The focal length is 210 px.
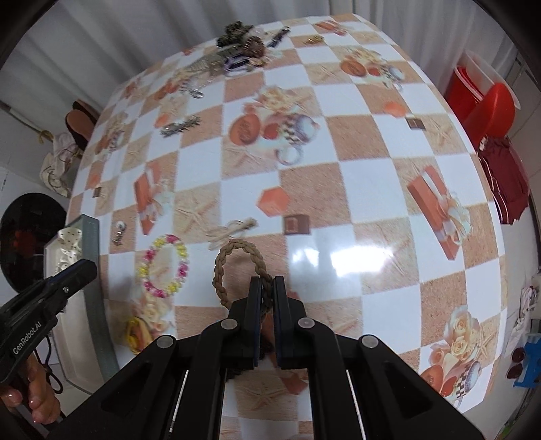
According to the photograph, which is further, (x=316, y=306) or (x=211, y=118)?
(x=211, y=118)

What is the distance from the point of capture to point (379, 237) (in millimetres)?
172

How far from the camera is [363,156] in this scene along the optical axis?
0.193 metres

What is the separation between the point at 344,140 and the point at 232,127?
0.138 metres

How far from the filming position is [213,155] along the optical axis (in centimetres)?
23.4

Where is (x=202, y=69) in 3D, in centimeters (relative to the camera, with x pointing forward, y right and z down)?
(29.4, -12.0, -30.5)

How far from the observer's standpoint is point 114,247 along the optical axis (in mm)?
240

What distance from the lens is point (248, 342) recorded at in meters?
0.067

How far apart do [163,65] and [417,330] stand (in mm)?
690

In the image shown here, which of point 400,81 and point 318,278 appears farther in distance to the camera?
point 400,81

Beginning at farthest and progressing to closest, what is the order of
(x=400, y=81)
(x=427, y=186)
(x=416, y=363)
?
(x=400, y=81) > (x=427, y=186) > (x=416, y=363)

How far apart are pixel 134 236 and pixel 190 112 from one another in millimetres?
200

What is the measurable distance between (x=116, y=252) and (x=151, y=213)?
0.084 meters

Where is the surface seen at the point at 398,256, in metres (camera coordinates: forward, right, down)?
(0.164, 0.124, 0.024)

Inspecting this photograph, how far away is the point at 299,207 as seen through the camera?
0.643 feet

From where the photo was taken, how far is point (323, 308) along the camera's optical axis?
170mm

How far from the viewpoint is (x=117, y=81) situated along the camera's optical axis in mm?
514
